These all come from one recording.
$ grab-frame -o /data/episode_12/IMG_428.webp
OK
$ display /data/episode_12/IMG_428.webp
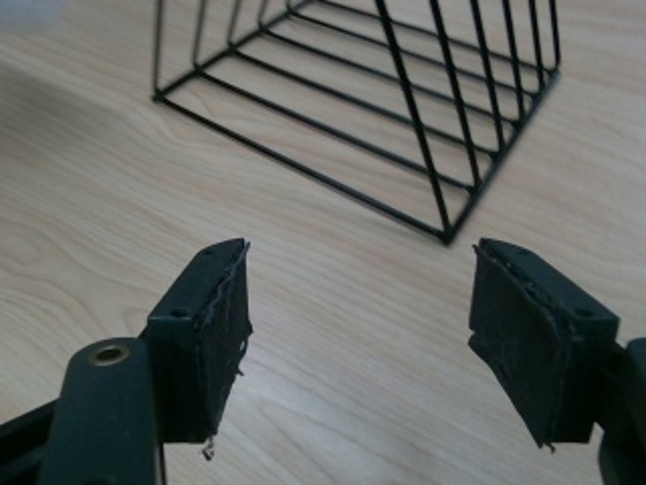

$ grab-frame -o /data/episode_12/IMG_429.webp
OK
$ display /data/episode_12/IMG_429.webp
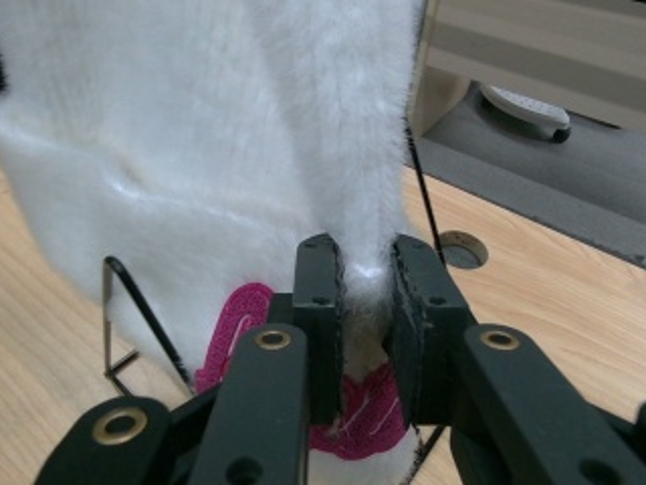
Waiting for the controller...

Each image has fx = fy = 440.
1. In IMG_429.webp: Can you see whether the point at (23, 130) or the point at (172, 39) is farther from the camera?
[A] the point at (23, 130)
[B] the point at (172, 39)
[A] the point at (23, 130)
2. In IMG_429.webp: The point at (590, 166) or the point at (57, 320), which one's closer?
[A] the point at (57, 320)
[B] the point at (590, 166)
[A] the point at (57, 320)
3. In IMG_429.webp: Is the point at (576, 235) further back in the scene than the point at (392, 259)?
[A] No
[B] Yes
[B] Yes
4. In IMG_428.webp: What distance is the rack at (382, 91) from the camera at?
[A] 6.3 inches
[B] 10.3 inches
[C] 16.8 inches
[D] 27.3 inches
[B] 10.3 inches
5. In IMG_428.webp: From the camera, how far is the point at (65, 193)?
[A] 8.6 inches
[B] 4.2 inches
[A] 8.6 inches
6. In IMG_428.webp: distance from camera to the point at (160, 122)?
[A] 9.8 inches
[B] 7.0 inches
[A] 9.8 inches
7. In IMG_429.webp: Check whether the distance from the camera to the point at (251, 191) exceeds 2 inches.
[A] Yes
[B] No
[A] Yes
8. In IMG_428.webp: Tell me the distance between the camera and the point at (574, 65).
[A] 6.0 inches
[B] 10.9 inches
[B] 10.9 inches
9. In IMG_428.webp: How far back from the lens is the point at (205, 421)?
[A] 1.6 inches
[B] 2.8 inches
[B] 2.8 inches
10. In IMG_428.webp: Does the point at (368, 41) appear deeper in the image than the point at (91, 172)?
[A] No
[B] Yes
[B] Yes
